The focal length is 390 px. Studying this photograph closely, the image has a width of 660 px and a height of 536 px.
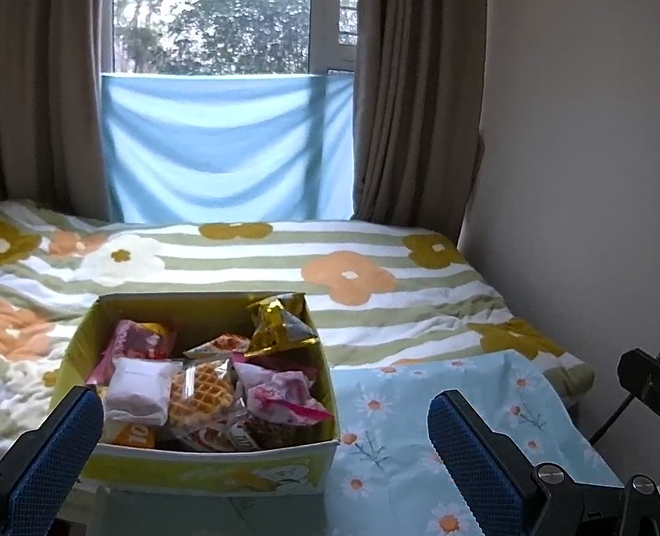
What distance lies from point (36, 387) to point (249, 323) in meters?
0.541

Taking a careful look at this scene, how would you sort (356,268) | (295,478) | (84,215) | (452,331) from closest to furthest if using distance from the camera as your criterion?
(295,478), (452,331), (356,268), (84,215)

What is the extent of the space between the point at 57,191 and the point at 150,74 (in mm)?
664

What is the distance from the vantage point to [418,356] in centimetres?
87.4

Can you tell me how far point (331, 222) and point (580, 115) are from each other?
100.9 cm

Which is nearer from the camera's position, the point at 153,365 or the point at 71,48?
the point at 153,365

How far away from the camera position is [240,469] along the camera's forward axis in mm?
339

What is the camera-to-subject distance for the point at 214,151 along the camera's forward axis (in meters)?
1.568

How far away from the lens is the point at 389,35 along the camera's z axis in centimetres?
130.1

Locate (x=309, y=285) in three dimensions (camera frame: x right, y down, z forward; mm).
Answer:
(-60, 52, 1155)

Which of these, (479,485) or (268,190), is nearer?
(479,485)

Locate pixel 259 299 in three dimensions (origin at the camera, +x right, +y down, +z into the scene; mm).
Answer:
(-98, 44, 538)

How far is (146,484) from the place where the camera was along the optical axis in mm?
343

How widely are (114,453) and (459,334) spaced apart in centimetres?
86.7

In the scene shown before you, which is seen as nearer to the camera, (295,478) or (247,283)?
(295,478)

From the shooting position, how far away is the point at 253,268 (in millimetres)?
1198

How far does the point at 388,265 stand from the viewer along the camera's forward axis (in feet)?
4.285

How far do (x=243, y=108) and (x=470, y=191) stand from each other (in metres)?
1.032

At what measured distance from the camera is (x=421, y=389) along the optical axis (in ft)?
1.926

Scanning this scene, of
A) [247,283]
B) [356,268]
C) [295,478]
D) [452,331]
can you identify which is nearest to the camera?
[295,478]

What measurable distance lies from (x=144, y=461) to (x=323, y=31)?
1.663 meters

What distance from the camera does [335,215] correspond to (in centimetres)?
184.2

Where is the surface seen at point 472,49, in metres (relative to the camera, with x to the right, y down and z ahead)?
(0.619, -0.891, 1.348)
